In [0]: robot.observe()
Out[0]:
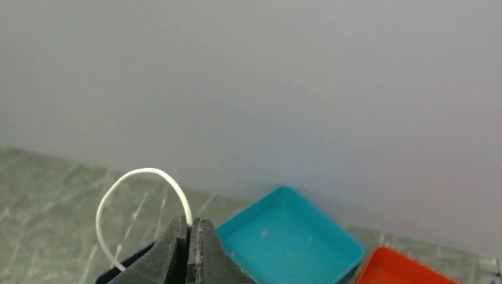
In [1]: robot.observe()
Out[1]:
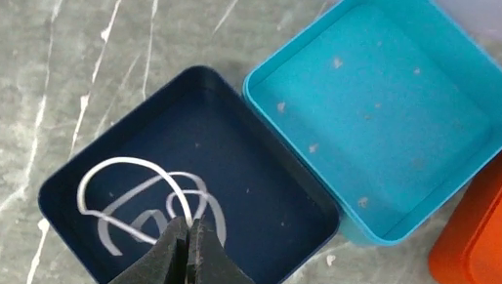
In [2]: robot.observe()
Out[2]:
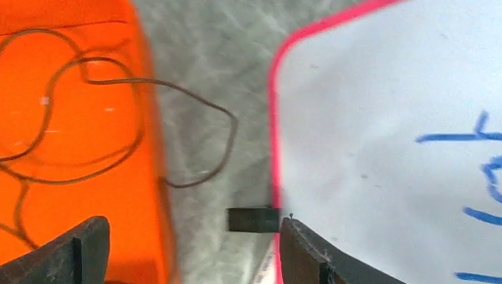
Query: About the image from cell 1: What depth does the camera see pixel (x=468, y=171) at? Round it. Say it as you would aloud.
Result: Thirty-seven centimetres
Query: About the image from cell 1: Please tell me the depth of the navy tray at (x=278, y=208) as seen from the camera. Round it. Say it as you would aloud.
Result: Thirty-nine centimetres
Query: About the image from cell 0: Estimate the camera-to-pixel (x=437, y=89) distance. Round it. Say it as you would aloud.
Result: Fifty-nine centimetres
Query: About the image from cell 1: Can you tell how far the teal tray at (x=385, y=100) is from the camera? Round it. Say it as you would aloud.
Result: Forty-three centimetres
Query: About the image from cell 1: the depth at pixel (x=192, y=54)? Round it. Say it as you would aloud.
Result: Forty-two centimetres
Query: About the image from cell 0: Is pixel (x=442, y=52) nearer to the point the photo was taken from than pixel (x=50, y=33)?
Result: Yes
